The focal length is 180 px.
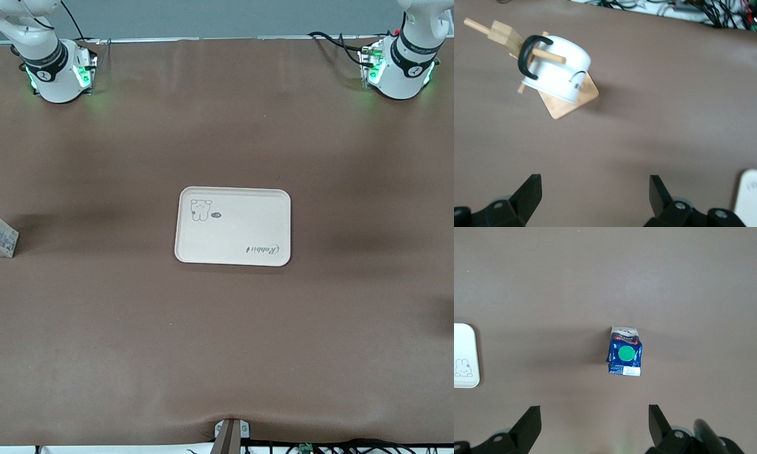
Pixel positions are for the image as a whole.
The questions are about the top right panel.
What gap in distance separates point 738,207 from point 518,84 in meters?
0.762

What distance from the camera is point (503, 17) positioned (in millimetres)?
576

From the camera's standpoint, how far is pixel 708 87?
0.557 m

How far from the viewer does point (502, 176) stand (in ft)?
1.838

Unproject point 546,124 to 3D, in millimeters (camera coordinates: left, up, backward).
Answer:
(187, -27, -564)

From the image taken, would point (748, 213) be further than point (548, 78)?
Yes

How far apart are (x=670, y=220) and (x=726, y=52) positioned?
628 mm

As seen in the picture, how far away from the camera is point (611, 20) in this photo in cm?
56.8

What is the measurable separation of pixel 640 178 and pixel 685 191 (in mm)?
142

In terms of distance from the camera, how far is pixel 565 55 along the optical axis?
275 mm

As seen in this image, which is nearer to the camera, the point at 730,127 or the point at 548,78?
the point at 548,78

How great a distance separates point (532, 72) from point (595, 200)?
429mm

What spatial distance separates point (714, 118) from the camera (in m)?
0.554

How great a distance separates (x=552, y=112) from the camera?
0.558 m

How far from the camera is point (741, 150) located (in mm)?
549

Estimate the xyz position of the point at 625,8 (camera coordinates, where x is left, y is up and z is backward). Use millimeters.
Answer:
(-58, 339, -578)

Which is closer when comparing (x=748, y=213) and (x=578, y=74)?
(x=578, y=74)
